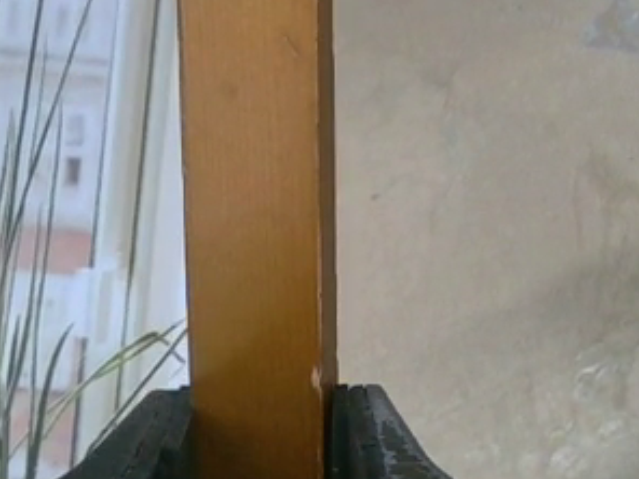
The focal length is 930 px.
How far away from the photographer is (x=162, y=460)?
0.347 feet

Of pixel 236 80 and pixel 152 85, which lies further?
pixel 152 85

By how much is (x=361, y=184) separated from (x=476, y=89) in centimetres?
5.8

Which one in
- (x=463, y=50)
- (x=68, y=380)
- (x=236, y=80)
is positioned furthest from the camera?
(x=463, y=50)

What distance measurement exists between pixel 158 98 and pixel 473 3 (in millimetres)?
126

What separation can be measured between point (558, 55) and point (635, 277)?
0.301 ft

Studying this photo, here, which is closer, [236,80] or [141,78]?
[236,80]

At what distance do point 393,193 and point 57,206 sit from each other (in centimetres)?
12.2

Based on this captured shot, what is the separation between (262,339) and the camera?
0.131m

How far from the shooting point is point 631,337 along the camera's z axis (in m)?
0.361

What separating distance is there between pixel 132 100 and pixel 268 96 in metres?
0.215

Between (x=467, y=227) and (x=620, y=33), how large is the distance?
0.099m

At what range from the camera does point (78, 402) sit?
1.064 feet

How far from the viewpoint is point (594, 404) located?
0.358 metres

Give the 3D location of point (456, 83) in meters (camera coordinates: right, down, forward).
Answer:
(0.052, -0.060, 0.354)

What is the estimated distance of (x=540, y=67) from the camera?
1.179ft

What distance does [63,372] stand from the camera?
0.324m

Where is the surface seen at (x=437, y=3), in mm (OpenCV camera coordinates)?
(45, -90, 354)

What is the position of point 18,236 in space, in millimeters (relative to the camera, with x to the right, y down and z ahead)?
(-105, -1, 323)

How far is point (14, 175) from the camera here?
0.323m

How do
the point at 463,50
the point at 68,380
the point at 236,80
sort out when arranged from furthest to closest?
the point at 463,50, the point at 68,380, the point at 236,80

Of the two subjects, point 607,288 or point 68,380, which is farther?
point 607,288

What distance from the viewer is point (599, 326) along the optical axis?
36.0 cm
